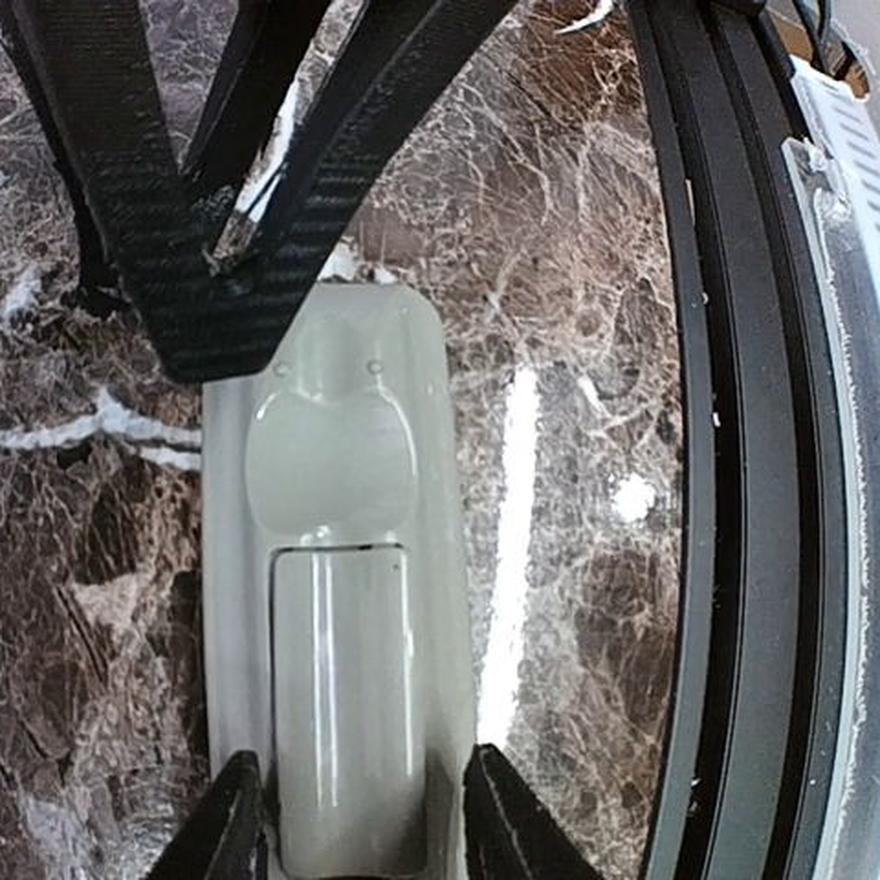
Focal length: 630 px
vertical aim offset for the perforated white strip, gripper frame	Up by 14 centimetres.
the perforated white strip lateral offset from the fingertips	Right by 20 centimetres.
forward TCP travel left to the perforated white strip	16 centimetres.
